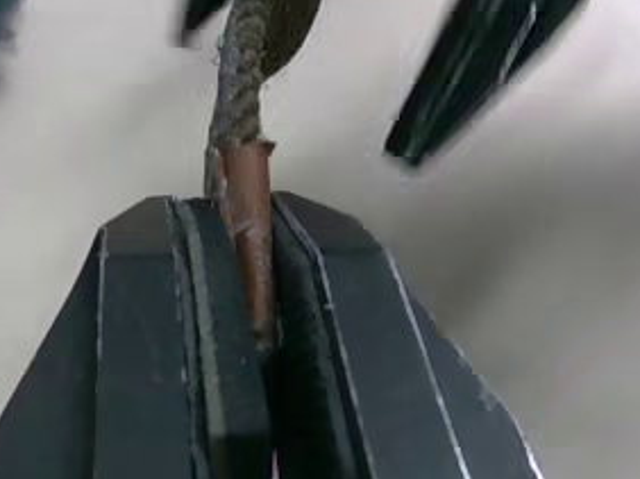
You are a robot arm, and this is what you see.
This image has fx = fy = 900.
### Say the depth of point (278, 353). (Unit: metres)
0.073 m

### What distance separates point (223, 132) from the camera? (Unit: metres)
0.090 m

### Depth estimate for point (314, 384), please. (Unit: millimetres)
67 mm

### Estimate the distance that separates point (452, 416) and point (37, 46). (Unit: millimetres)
188 mm

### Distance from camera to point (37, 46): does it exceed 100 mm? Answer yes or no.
yes

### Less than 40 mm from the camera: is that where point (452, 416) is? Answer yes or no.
no

